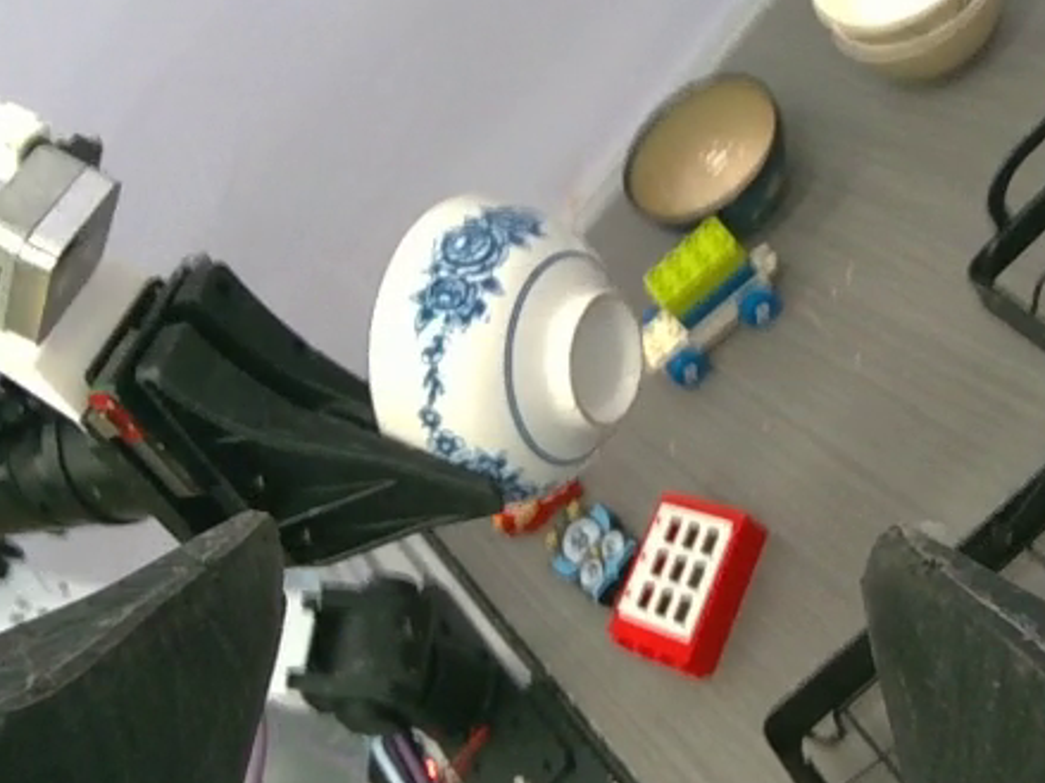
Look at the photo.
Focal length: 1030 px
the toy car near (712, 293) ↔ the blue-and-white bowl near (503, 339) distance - 37.9cm.
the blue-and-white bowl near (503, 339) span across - 9.3cm.
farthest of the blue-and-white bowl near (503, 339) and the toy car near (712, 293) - The toy car.
